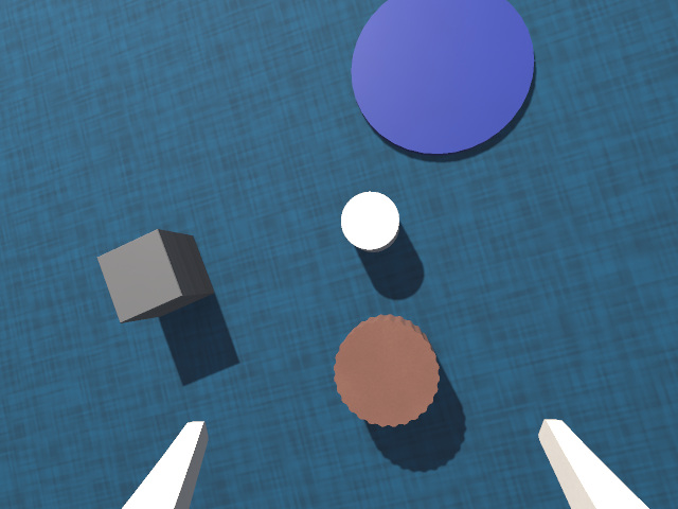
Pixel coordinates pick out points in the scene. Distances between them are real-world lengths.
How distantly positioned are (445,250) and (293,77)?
5.35 inches

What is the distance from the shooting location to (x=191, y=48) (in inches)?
10.19

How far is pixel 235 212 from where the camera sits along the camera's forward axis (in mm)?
249

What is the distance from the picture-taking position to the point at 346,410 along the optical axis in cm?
23.3

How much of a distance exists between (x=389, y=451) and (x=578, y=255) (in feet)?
0.484

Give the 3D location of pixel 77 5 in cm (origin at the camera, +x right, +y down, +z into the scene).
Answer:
(-17.2, -16.4, 27.3)

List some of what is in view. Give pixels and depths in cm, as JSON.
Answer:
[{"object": "cap", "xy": [387, 371], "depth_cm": 20.2}, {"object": "block", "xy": [155, 275], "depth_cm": 21.4}, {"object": "coaster", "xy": [442, 72], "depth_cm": 23.1}]

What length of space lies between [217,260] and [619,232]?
0.223 meters

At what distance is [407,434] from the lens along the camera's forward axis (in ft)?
0.747

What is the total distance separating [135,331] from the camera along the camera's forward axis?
0.255 m

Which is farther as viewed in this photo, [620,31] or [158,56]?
[158,56]

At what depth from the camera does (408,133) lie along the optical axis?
232mm

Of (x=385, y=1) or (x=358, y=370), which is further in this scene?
(x=385, y=1)

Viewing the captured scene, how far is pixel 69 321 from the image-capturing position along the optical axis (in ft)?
0.860

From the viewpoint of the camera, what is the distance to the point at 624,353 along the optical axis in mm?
214

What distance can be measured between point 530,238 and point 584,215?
0.030 metres

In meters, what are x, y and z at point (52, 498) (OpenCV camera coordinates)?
(-0.179, 0.152, 0.258)
